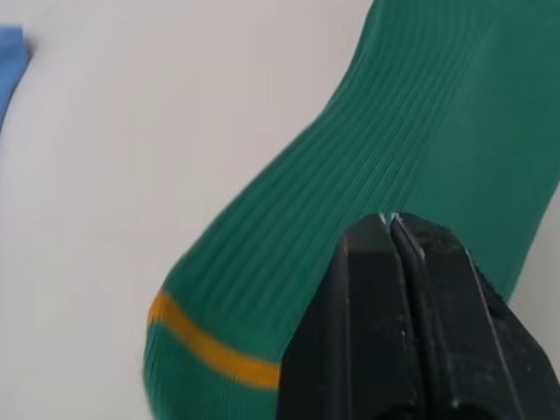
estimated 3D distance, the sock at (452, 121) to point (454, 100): 0.9 cm
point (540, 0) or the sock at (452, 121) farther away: Point (540, 0)
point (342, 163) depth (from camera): 15.5 cm
